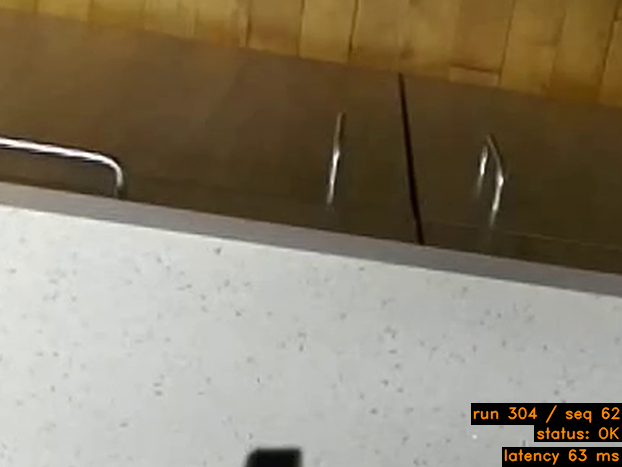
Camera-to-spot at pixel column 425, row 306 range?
Roughly 52.8 cm.

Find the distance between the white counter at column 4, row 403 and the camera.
The white counter at column 4, row 403 sits about 55.3 cm away.

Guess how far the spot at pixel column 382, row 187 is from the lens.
That's 81.5 cm.

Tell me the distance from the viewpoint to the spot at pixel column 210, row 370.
Estimated at 54.2 cm.

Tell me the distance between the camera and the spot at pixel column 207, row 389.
I'd say 54.5 cm.

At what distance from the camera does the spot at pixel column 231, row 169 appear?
78.8 cm.

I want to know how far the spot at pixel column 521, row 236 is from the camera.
Somewhere near 75.5 cm.

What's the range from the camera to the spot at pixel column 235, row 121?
About 95.0 cm.

